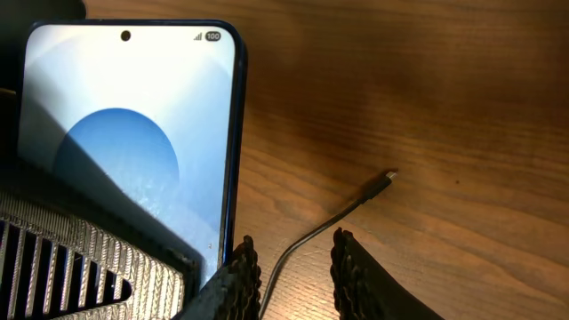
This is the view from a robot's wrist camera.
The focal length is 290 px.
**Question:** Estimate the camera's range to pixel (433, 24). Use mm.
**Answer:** about 241 mm

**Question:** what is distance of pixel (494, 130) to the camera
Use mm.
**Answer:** about 212 mm

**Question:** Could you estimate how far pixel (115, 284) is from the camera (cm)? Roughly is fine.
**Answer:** about 8 cm

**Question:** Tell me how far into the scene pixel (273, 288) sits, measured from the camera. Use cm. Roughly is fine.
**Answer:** about 26 cm

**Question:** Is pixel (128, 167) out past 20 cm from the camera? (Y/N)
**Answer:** N

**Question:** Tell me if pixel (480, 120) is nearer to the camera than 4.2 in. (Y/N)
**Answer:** N

